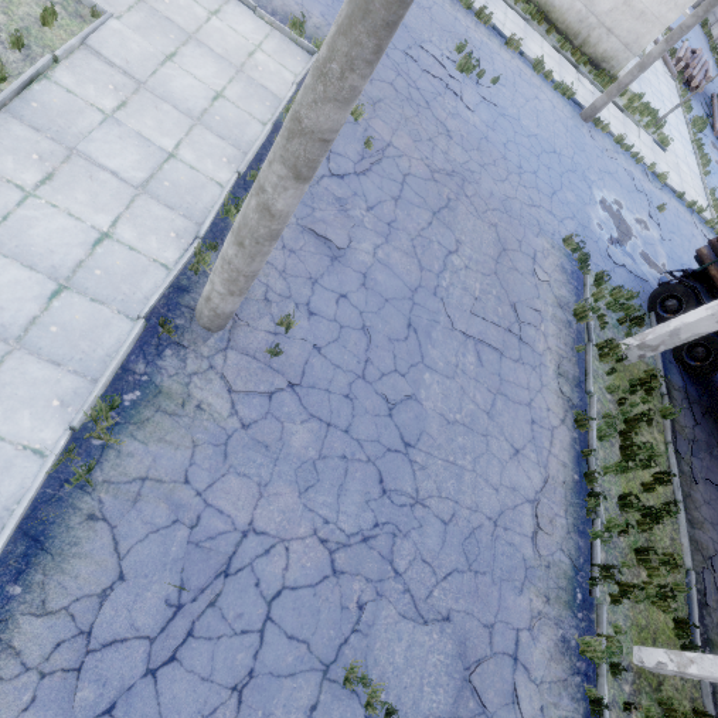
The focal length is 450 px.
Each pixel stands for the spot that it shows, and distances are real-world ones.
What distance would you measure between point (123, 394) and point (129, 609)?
8.05 ft

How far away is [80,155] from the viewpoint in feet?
21.6

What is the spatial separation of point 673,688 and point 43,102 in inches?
572

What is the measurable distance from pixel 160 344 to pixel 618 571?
8849 mm

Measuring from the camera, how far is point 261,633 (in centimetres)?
534

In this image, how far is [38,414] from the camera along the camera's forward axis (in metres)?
5.06

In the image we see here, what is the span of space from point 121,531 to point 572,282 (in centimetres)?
1203

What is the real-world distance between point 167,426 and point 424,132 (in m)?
9.78

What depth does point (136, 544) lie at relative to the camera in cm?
500

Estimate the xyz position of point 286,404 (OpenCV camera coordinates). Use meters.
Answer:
(-1.08, 0.68, 6.70)

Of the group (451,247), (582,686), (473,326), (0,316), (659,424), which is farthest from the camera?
(659,424)

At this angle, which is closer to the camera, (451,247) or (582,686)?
(582,686)

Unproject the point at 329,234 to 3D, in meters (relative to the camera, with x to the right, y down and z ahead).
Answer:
(-0.56, -2.29, 8.37)

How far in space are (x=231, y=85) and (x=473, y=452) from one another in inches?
327

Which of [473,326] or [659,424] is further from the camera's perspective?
[659,424]

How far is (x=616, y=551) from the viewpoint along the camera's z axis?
9157 mm

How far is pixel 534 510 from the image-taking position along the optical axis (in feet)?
27.7

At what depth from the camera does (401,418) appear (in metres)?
7.70

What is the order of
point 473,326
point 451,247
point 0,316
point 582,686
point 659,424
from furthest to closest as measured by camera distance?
point 659,424 → point 451,247 → point 473,326 → point 582,686 → point 0,316

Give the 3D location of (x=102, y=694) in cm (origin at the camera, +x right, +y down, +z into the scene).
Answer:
(-255, 334, 437)

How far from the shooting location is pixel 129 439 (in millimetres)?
5434

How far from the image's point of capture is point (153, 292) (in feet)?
20.8

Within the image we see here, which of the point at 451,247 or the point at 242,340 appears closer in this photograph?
the point at 242,340
